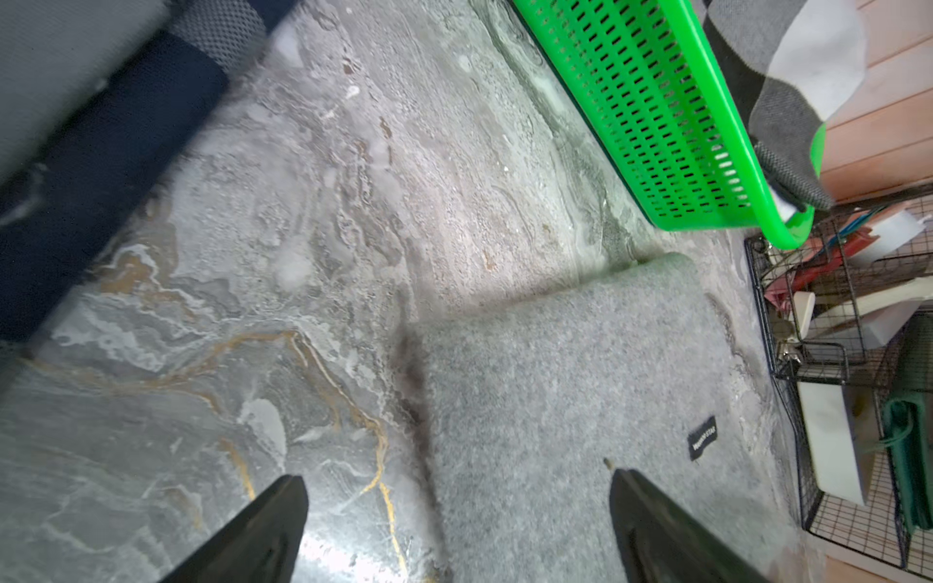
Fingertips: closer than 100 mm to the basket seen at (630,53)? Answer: no
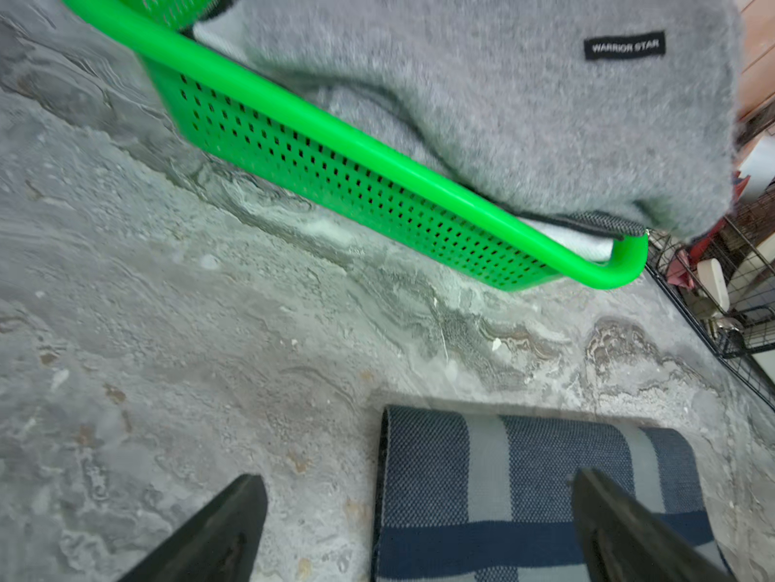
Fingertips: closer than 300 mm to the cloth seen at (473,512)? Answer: yes
